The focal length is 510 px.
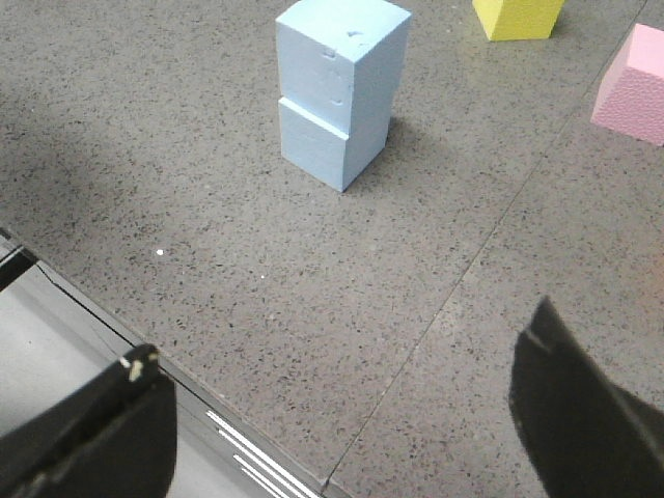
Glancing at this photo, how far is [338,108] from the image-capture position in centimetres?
32.7

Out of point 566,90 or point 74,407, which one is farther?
point 566,90

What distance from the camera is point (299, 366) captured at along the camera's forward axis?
0.313 metres

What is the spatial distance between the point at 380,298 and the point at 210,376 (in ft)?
0.388

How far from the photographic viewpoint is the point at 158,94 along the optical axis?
0.438 m

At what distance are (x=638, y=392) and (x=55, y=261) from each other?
381 mm

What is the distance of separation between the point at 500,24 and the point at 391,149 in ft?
0.598

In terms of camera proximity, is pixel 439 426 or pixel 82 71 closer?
pixel 439 426

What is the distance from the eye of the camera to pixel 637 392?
1.025ft

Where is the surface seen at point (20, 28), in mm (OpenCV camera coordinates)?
(-287, -194, 478)

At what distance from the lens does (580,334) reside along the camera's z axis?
1.089 feet

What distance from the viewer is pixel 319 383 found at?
308 mm

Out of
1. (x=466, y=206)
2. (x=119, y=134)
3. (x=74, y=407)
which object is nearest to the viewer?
(x=74, y=407)

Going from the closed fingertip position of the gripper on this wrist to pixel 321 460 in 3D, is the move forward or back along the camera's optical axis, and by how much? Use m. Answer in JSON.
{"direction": "forward", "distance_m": 0.168}

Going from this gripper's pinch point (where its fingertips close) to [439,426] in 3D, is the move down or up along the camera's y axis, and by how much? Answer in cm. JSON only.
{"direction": "down", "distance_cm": 7.8}

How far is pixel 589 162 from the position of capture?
0.415 m

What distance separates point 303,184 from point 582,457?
12.59 inches

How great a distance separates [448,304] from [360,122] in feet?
0.442

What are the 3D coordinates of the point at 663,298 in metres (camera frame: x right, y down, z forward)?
(0.226, 0.041, 0.349)

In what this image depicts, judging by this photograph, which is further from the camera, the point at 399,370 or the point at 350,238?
the point at 350,238

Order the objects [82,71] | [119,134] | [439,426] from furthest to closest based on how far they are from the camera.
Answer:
[82,71], [119,134], [439,426]

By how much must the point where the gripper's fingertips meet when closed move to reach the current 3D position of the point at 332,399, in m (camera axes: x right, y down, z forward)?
(-0.001, 0.064, 0.186)

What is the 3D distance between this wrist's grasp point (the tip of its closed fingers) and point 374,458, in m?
0.194

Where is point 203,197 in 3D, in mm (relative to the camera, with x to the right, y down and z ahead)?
(-93, -29, 380)

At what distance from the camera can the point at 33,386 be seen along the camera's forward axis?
1.071 m

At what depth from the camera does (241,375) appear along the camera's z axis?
0.309 meters

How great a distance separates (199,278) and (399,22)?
0.678 feet
